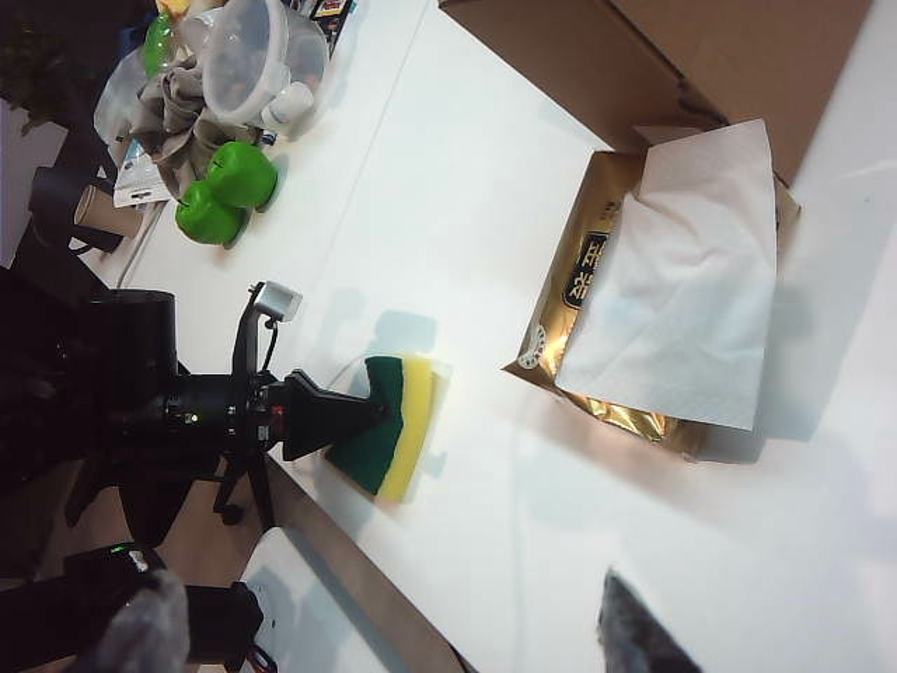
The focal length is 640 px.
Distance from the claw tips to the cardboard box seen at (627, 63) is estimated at 0.232 m.
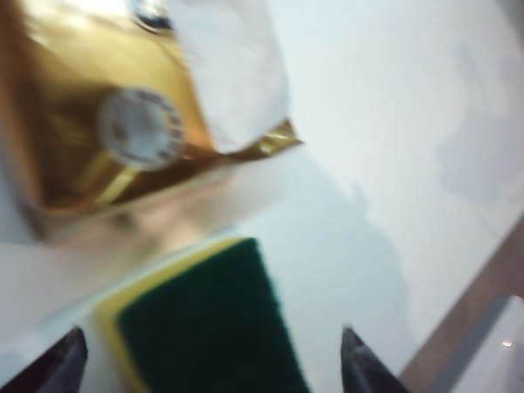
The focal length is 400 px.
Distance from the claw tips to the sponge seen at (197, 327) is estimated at 0.059 m.
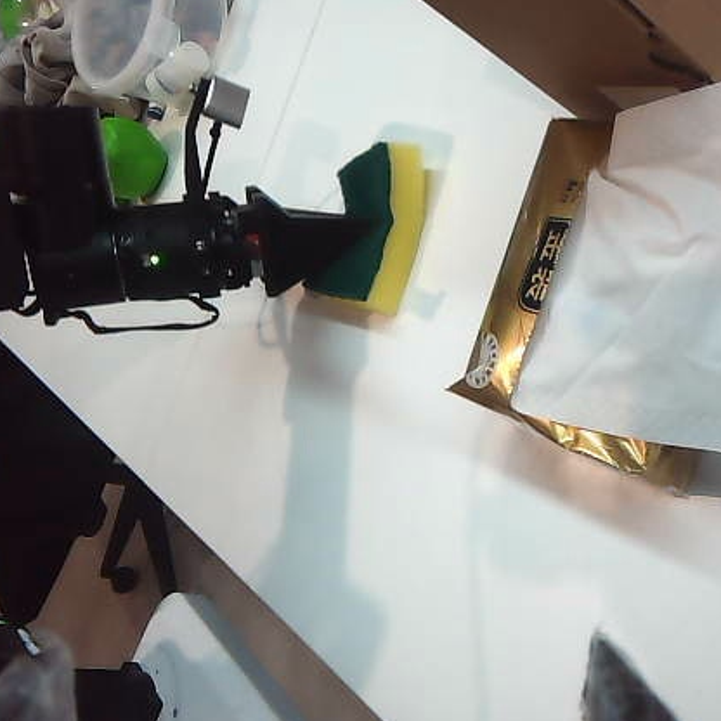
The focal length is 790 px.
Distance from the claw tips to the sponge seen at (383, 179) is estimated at 0.427 m.
